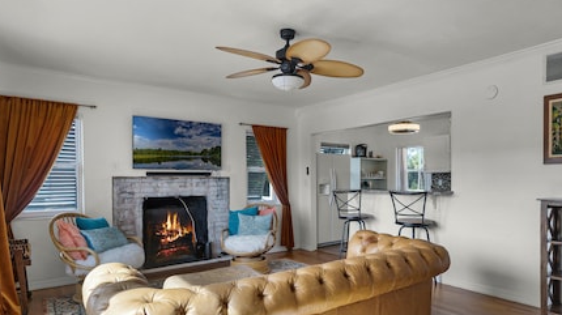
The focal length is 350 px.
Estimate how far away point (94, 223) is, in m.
4.312
